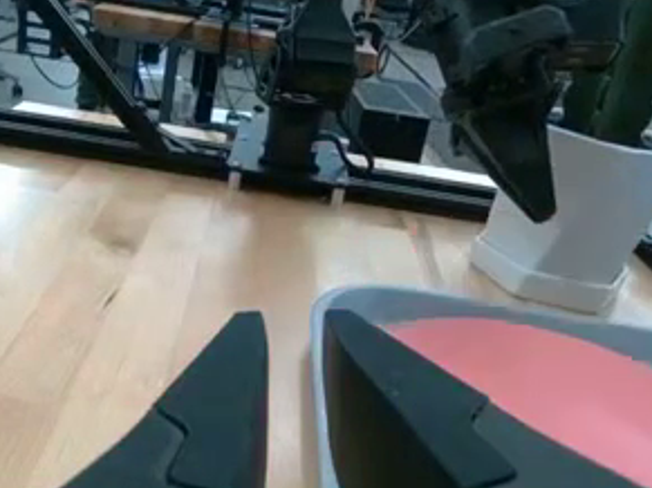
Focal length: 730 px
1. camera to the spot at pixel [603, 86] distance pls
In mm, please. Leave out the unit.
598
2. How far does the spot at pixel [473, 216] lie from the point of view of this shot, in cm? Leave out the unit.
80.6
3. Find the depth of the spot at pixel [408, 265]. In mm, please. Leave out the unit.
659
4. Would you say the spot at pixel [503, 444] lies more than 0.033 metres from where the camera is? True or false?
True
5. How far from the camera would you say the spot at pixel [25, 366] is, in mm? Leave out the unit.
398
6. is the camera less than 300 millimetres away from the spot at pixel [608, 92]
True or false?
False
